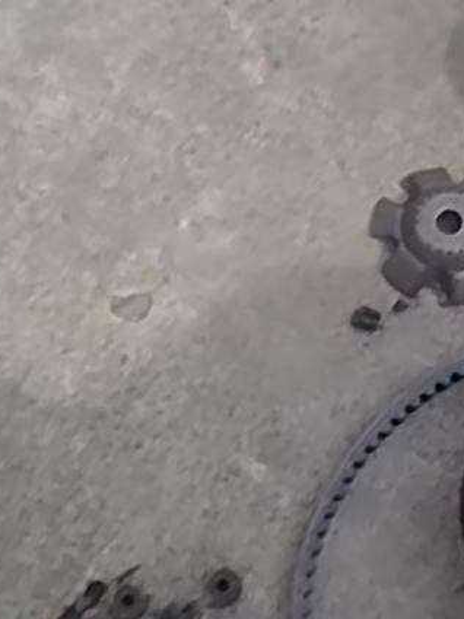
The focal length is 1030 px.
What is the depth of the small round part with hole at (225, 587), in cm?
53.4
